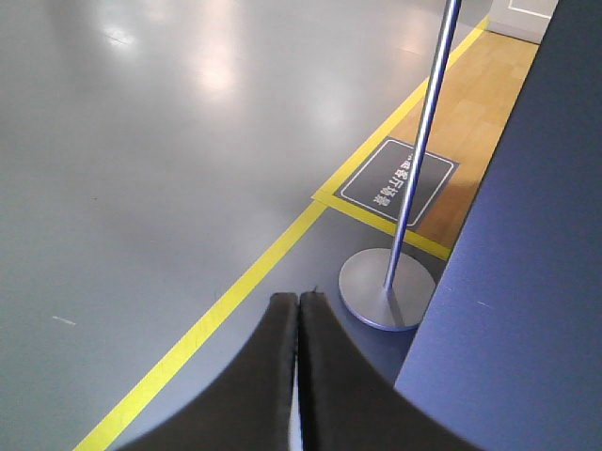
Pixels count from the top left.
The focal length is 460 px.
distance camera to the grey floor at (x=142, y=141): 1.76 m
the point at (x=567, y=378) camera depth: 0.61 m
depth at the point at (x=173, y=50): 2.34 m
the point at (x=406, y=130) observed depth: 1.86 m
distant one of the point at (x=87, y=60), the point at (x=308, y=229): the point at (x=87, y=60)
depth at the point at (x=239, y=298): 1.24 m
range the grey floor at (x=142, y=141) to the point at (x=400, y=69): 1.25 m
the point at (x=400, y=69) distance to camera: 2.24 m
